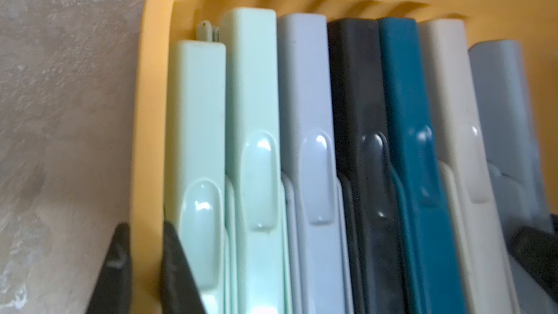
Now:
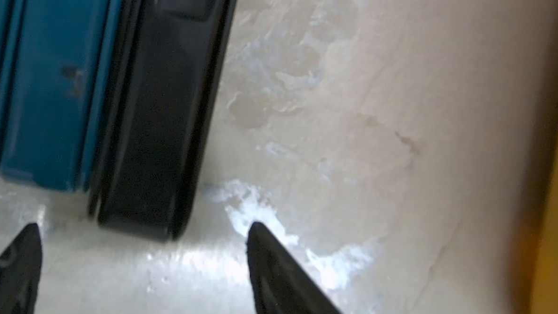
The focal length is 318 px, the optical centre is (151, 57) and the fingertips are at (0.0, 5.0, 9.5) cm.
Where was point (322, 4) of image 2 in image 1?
[19, 233]
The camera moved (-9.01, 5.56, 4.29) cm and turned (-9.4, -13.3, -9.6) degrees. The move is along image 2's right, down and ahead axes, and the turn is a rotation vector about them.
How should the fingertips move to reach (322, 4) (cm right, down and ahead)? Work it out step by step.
Match in image 1: (19, 233)
Lens distortion: small
With the camera's turn undone = (19, 233) rotated by (9.4, 13.3, 9.6) degrees = (85, 146)
Shift in x = 85 - 322 = -237 px
Pixels from centre = 85 - 151 = -66 px
Depth = (focal length * move right - pixels from centre * move ahead) / shift = (318 * (-9.01) - (-66) * 4.29) / (-237) = (-2865.18 - (-283.14)) / (-237) = -2582.04 / (-237) = 10.9 cm
Right of the camera = (x - centre x) * depth / focal length = (322 - 151) * 10.9 / 318 = 5.9 cm
Down from the camera = (y - centre y) * depth / focal length = (4 - 57) * 10.9 / 318 = -1.8 cm
From the fingertips = (right, down, depth) - fingertips = (5.9, -1.8, 10.9) - (0.0, 5.0, 9.5) = (5.9, -6.8, 1.4) cm
Between the fingers? no
